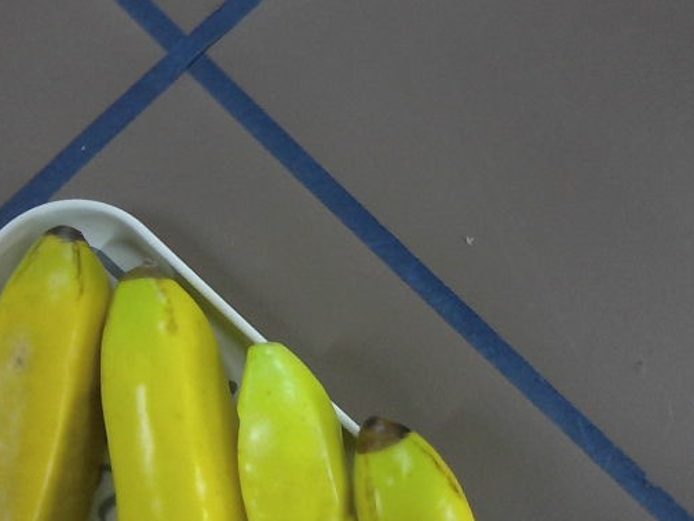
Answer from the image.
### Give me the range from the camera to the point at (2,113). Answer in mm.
246 mm

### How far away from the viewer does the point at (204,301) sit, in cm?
22.9 cm

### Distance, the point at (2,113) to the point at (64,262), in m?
0.078 m

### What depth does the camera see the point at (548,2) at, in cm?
25.1 cm

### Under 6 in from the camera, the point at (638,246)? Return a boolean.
False

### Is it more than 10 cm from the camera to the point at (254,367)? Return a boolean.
True

